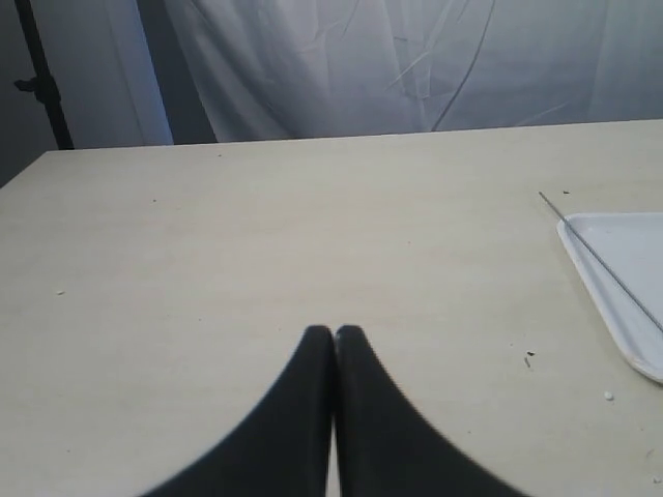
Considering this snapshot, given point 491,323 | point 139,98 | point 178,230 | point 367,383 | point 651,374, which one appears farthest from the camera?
point 139,98

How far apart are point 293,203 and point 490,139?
27.3cm

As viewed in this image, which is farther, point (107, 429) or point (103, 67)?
point (103, 67)

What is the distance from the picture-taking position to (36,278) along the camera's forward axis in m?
0.452

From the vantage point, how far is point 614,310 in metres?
0.365

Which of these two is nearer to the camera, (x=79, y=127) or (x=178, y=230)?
(x=178, y=230)

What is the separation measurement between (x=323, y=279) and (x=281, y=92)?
47.7 cm

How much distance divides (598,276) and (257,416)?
386 mm

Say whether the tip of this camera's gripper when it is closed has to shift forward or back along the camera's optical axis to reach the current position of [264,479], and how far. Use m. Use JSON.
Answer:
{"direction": "back", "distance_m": 0.059}

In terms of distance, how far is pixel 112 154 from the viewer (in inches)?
26.60

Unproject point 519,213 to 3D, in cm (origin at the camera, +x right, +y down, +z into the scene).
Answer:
(18.0, -1.1, 48.6)

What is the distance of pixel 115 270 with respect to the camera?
1.486 feet

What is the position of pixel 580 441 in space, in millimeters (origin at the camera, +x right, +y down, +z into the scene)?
(138, 119, 284)

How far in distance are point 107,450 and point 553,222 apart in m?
0.399

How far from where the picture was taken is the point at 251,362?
35.0 centimetres

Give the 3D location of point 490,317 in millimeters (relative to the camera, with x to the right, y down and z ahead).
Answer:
(116, 67, 372)

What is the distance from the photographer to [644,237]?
437 mm

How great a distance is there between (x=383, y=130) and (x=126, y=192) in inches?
16.15

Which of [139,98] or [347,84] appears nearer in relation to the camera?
[347,84]

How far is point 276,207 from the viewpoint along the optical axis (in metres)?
0.529

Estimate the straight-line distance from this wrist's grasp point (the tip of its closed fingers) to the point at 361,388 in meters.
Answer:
0.033

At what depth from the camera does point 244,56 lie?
2.615 feet

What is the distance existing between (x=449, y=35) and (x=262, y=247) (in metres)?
0.453

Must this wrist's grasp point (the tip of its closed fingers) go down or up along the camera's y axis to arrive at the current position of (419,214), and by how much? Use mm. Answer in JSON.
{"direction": "up", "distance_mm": 42}

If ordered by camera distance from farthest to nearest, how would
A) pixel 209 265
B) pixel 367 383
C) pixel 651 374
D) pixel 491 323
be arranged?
1. pixel 209 265
2. pixel 491 323
3. pixel 651 374
4. pixel 367 383

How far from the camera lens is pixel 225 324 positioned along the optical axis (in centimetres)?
38.4

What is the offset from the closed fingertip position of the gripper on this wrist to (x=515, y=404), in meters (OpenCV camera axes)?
(0.109, 0.075, 0.188)
